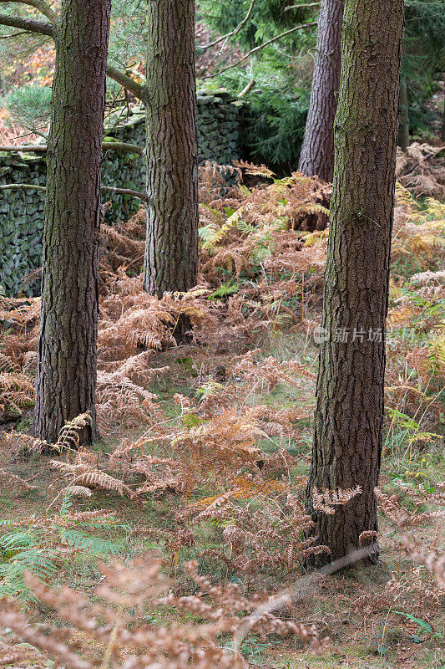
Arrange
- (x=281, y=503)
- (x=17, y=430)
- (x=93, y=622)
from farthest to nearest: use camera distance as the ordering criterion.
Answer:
(x=17, y=430) → (x=281, y=503) → (x=93, y=622)

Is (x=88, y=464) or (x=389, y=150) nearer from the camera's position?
(x=389, y=150)

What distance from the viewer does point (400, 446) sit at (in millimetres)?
9031

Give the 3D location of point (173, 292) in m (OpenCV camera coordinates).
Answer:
(-0.51, -0.44, 12.46)

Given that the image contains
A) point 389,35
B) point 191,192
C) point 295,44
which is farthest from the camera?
point 295,44

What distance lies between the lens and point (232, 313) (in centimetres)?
1294

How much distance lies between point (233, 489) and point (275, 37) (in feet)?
45.8

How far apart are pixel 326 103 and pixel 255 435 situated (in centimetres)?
878

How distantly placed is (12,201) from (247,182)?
868 centimetres

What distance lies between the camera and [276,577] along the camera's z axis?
20.5 feet

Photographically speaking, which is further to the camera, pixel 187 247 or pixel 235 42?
pixel 235 42

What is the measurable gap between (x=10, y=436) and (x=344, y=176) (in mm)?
3065

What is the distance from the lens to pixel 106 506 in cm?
758

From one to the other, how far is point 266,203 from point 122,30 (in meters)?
3.33

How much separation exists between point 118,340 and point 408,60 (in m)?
10.1

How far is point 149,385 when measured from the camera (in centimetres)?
1105

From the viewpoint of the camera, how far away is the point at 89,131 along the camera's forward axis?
8.25m

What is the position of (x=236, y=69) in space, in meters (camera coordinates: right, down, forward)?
(0.29, -5.32, 24.02)

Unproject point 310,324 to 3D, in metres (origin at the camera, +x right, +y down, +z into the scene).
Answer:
(0.88, -0.10, 11.95)

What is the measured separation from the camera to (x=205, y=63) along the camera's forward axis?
32875mm

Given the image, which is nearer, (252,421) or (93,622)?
(93,622)

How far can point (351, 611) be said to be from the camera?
222 inches

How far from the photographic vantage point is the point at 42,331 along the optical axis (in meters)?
8.71
